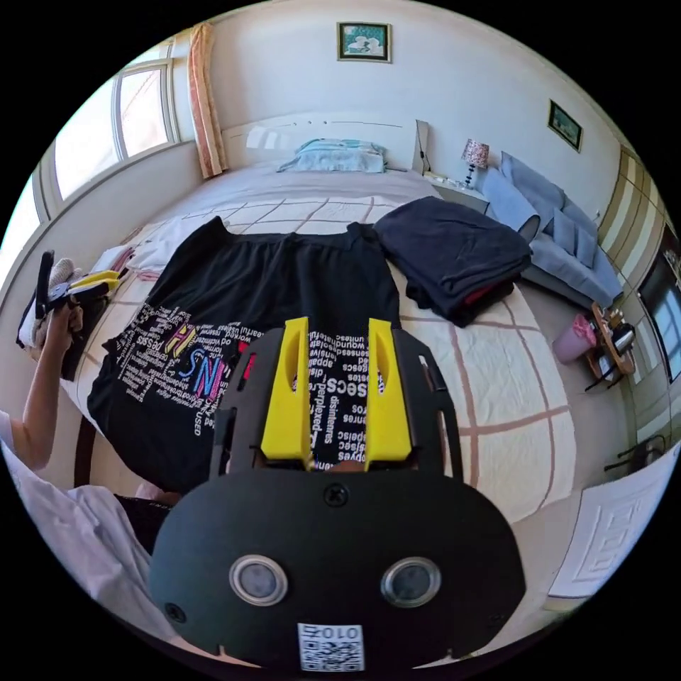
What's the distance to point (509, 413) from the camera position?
24.0 cm
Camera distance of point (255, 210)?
66.6 cm
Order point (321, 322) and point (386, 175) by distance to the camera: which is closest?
Point (321, 322)
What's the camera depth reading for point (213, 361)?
29.1 cm
